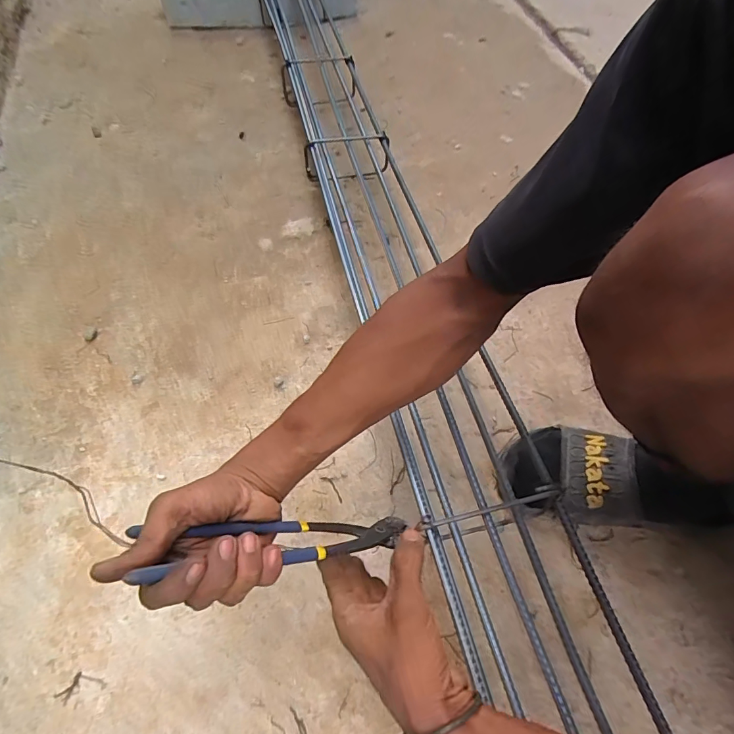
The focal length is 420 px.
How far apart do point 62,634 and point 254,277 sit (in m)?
0.484

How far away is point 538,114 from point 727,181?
872 millimetres

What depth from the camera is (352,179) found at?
2.438ft

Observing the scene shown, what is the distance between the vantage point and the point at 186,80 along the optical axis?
0.932m

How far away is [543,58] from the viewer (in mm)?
997

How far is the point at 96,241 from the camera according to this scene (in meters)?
0.685

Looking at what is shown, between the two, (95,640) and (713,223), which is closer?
(713,223)

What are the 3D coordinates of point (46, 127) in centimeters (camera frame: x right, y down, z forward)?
(-66.6, -49.7, 86.3)

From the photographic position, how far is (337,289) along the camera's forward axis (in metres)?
0.634

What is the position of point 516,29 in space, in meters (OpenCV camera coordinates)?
(0.383, -0.862, 1.061)

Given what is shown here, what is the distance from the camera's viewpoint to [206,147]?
79.9 centimetres

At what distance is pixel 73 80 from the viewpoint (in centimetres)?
93.8

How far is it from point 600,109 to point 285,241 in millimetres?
535

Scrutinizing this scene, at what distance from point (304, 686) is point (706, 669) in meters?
0.397

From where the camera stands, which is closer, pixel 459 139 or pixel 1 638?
pixel 1 638

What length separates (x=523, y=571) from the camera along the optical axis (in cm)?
45.5

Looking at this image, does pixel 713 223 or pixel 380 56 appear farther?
pixel 380 56

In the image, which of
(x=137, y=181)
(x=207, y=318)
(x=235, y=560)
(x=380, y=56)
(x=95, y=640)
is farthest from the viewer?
(x=380, y=56)

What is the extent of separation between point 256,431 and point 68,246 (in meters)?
0.466

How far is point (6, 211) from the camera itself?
0.720 meters

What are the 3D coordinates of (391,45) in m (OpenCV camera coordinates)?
(0.057, -0.762, 0.983)

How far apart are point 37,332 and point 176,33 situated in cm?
89.4

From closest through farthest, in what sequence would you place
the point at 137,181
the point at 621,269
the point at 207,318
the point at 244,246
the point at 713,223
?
the point at 713,223 < the point at 621,269 < the point at 207,318 < the point at 244,246 < the point at 137,181
